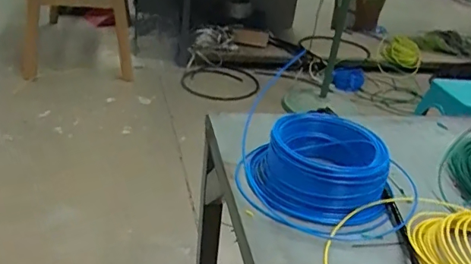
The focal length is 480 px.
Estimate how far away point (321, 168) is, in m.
0.640
